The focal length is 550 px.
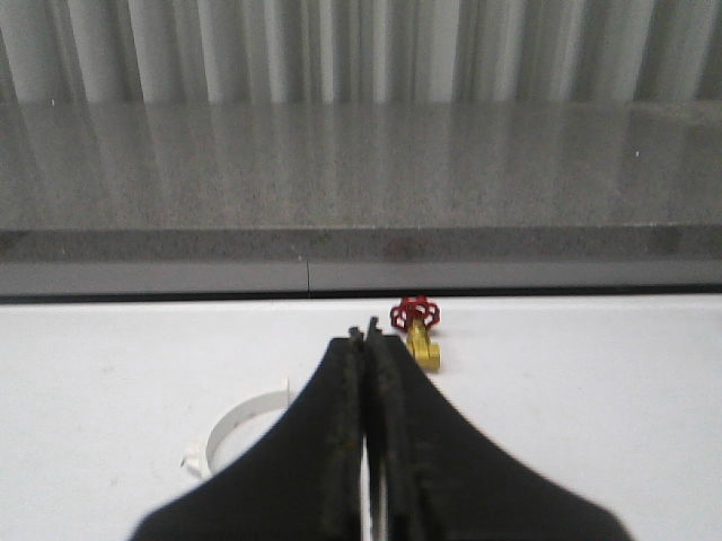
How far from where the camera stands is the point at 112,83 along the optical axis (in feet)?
3.84

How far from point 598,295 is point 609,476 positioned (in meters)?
0.27

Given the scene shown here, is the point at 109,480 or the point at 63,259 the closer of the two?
the point at 109,480

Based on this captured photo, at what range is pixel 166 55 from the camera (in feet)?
3.75

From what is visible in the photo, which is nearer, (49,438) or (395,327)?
(49,438)

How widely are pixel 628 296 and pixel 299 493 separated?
664mm

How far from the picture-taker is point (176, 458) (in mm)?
446

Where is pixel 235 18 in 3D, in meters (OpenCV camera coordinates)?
(-0.251, -0.450, 1.104)

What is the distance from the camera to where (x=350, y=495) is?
67 millimetres

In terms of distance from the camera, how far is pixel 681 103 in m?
1.14

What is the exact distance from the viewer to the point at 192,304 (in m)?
0.64

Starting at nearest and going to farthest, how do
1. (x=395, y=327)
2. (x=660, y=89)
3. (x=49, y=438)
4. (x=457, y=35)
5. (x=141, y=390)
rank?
(x=49, y=438), (x=141, y=390), (x=395, y=327), (x=457, y=35), (x=660, y=89)

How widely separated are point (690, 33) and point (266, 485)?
1309mm

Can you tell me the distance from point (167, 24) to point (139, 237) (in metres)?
0.69

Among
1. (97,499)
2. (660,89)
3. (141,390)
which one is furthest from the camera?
(660,89)

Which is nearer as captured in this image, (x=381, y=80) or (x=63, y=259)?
(x=63, y=259)

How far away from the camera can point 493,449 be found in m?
0.08

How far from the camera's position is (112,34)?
3.719 feet

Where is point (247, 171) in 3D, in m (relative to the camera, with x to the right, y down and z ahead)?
(-0.158, -0.102, 0.764)

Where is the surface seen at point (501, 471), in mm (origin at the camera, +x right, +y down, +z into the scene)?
(18, 29, 70)

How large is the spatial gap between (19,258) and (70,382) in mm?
177

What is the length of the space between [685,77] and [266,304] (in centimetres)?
100.8

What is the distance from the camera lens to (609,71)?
45.19 inches
